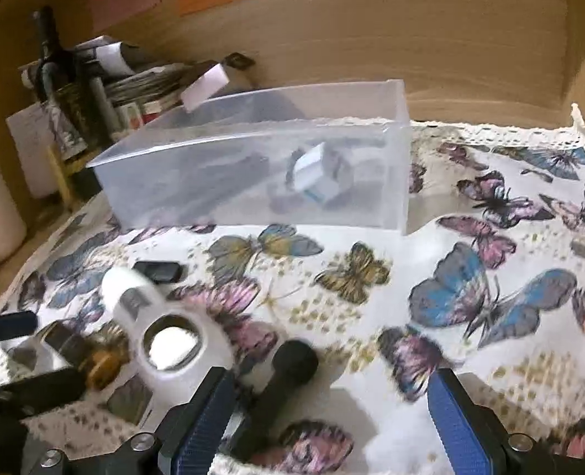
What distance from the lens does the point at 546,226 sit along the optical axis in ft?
0.655

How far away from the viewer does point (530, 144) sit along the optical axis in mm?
303

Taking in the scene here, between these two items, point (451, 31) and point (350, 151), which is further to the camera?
point (451, 31)

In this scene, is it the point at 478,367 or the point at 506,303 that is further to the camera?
the point at 506,303

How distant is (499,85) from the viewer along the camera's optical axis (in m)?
0.355

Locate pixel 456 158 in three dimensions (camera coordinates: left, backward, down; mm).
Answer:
(-156, -300, -82)

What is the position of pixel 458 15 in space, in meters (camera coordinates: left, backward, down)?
(-0.191, -0.322, -0.289)

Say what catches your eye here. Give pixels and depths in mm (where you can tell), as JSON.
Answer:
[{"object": "clear plastic bin", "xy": [262, 184]}, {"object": "gold cap", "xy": [107, 368], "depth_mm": 161}, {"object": "black cylinder", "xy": [278, 394], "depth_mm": 127}]

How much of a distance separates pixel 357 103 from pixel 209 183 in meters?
0.189

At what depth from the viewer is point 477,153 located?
30.5 centimetres

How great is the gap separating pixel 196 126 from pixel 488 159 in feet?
1.086

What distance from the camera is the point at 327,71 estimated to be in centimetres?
42.3

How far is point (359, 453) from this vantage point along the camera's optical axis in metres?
0.108

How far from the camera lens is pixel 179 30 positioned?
1.406 ft

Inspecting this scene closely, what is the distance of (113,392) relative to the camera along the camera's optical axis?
151mm

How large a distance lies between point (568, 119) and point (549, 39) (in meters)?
0.111

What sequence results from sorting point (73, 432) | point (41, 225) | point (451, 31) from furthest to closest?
point (41, 225), point (451, 31), point (73, 432)

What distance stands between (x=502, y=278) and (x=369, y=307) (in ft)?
0.271
